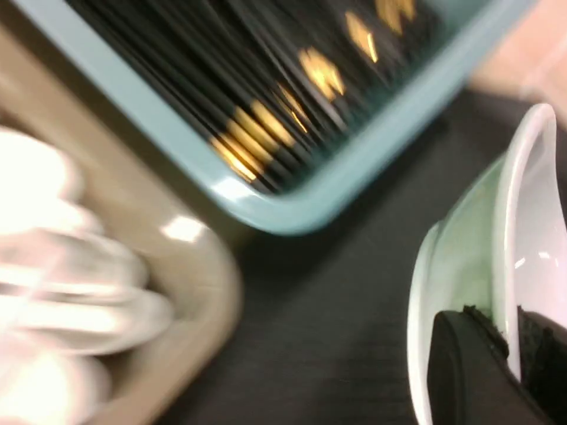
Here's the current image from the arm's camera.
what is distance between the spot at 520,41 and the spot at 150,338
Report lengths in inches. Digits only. 13.5
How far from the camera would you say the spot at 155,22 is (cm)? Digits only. 34.0
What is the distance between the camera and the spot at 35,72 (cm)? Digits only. 24.6
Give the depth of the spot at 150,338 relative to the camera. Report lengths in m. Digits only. 0.286
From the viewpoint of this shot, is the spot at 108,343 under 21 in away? yes
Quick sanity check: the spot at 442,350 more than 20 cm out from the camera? no
